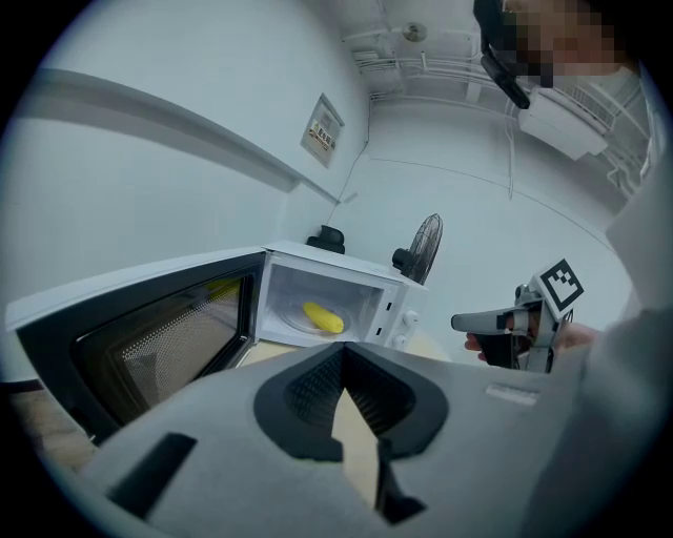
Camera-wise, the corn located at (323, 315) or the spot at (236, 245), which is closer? The corn located at (323, 315)
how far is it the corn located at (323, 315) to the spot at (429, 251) About 1.003 m
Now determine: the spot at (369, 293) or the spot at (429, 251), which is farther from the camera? The spot at (429, 251)
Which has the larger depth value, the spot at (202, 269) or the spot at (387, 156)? The spot at (387, 156)
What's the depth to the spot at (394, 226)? About 1.610 m
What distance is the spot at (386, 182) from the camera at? About 1.637 m
